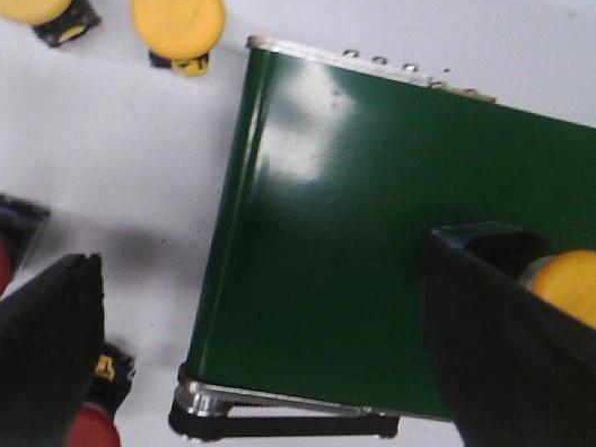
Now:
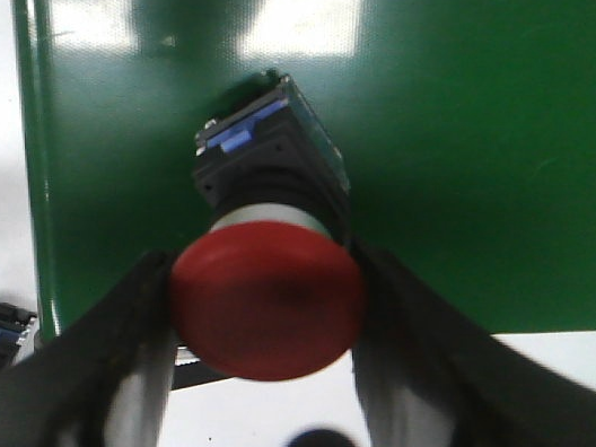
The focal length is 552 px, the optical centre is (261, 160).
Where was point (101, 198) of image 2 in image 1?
[261, 271]
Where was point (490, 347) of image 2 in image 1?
on the gripper
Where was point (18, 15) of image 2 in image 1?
[241, 134]
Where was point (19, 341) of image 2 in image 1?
[128, 378]
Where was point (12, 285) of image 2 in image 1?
[123, 329]
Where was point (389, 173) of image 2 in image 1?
hidden
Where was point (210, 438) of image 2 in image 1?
out of view
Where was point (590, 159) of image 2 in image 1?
out of view
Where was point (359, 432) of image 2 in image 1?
out of view
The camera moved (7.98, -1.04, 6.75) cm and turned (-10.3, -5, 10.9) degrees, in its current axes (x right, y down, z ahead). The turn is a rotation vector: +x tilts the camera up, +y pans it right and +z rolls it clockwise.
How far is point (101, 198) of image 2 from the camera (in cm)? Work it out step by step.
In image 1: (261, 271)
Lens distortion: small
With the camera's turn undone = (261, 271) rotated by (10.3, 5, -10.9) degrees = (320, 165)
Shift in x = 320 − 101 = 219 px
Pixels from centre = 320 − 261 = 59 px
Depth = (focal length × move right − pixels from centre × move ahead) ÷ shift = (552 × 7.98 − 59 × 6.75) ÷ 219 = (4404.96 − 398.25) ÷ 219 = 4006.71 ÷ 219 = 18.3 cm
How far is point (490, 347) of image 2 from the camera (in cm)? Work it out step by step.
In image 1: it moves with the camera, so can't triangulate
Estimated depth ≈ 7.9 cm
